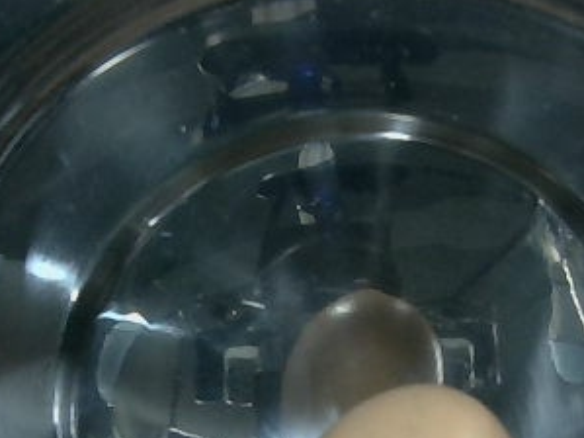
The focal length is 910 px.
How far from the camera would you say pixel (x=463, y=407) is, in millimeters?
That's 154 mm.
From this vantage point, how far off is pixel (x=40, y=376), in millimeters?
Around 193 mm.
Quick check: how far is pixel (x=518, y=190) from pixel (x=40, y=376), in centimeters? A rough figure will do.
Best guess: 11 cm.
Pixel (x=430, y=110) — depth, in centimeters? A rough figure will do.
19 cm or so.
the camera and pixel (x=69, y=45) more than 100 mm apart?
yes
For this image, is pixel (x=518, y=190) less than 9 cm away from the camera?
no
